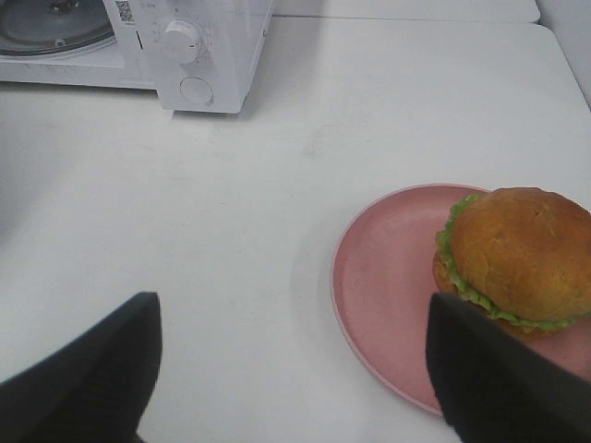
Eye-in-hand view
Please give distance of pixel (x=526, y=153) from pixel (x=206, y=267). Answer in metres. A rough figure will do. It comes to 0.35 m.
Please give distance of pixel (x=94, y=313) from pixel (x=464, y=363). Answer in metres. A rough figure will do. It comes to 0.36 m.
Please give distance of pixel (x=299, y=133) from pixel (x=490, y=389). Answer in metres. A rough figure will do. It comes to 0.45 m.
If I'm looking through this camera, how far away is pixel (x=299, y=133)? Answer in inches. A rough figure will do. The depth is 21 in.
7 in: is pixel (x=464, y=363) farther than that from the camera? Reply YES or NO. NO.
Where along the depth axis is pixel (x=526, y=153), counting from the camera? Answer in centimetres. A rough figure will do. The depth is 49 cm.
